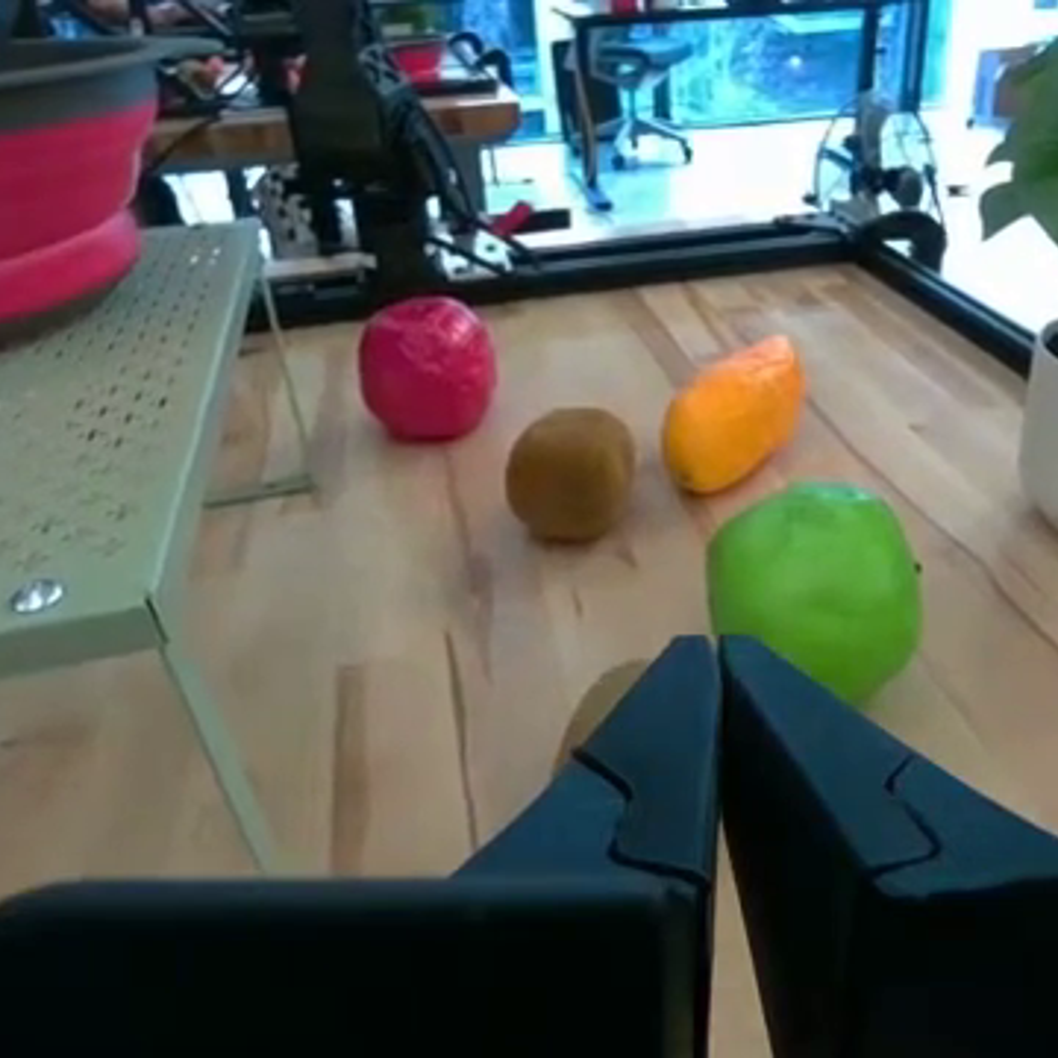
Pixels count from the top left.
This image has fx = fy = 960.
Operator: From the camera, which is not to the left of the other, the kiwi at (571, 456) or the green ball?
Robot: The green ball
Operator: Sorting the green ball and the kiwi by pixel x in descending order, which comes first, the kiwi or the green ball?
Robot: The green ball
